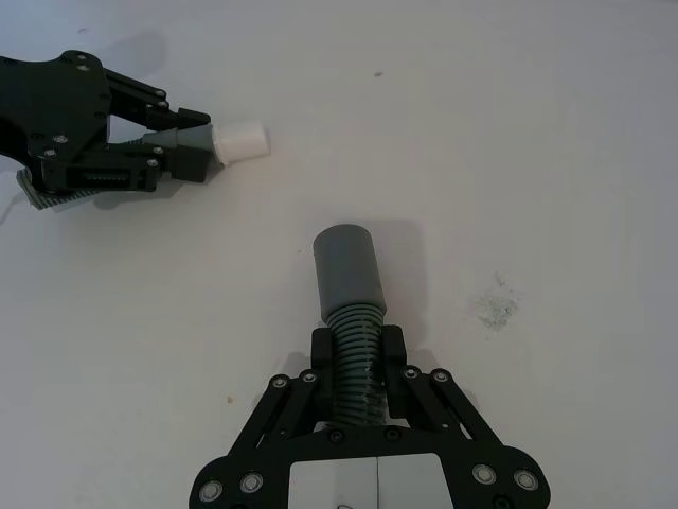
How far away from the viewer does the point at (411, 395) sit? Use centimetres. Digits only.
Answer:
14.1
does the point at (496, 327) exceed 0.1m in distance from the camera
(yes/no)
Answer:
Yes.
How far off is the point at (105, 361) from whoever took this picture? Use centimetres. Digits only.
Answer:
19.4
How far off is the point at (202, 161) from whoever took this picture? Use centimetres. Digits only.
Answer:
22.8
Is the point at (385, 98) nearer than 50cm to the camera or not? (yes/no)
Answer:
Yes.
